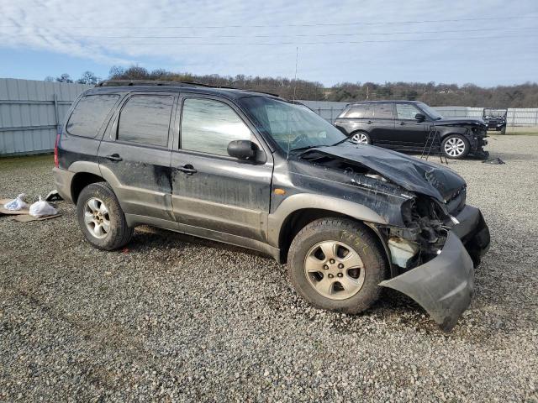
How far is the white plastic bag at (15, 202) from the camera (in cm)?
614.5
